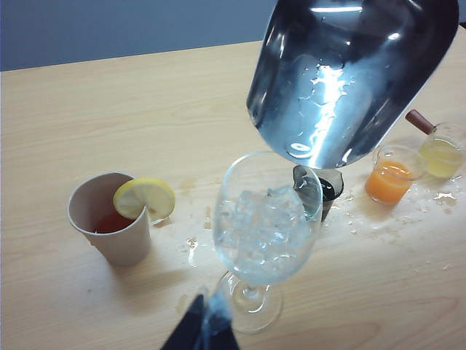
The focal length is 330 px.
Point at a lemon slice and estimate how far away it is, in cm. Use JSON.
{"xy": [146, 199], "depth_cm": 32.6}
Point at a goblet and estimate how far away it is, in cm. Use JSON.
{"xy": [266, 227], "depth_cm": 23.2}
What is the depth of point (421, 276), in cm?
39.1
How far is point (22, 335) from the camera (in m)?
0.332
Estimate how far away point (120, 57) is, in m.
0.650
